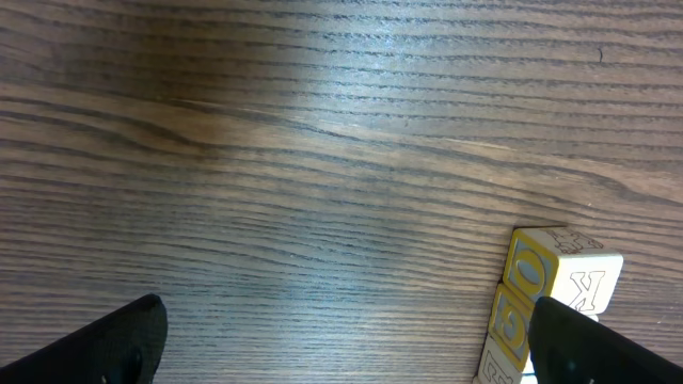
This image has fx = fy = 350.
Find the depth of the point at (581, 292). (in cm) roughly 14.1 cm
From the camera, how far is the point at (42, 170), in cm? roughly 12.0 cm
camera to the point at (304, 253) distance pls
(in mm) roughly 148 mm
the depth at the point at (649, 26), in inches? roughly 5.5 in
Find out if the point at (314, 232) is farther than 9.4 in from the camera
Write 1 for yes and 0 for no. 0
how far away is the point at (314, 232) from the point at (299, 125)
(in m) roughly 0.045 m
